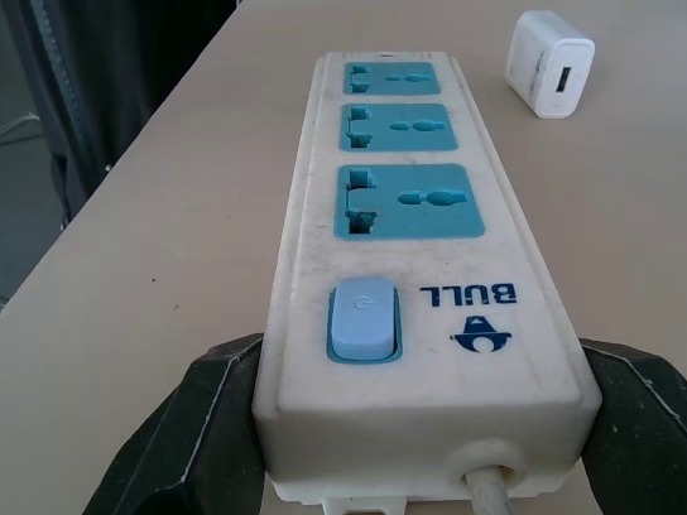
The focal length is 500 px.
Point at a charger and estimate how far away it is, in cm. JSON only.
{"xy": [549, 65], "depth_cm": 22.5}
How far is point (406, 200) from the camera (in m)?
0.119
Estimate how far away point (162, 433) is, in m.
0.064
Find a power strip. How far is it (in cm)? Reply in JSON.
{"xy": [414, 297], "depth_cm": 9.2}
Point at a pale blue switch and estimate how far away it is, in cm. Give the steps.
Position in the image: (360, 322)
Edges: (331, 319), (394, 319)
Span in the image = 394 − 331 = 63 px
Actual span ≈ 1.1 cm
Depth = focal length × actual span / span in the image = 500 × 1.1 / 63 = 8.7 cm
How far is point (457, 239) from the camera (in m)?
0.105
